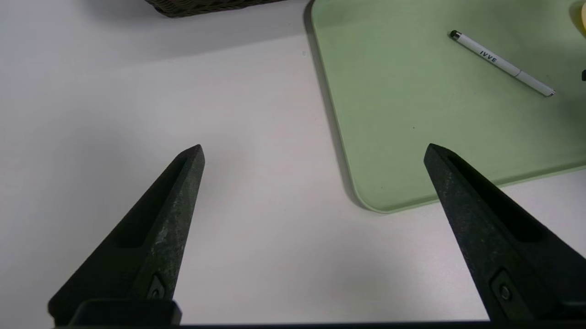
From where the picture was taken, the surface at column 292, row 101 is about 34.1 centimeters away.
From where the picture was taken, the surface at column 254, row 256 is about 31.4 centimeters away.
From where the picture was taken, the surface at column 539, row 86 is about 34.4 centimeters away.
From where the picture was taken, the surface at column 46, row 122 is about 32.8 centimeters away.
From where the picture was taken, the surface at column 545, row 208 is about 33.1 centimeters away.
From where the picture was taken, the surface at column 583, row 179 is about 33.7 centimeters away.
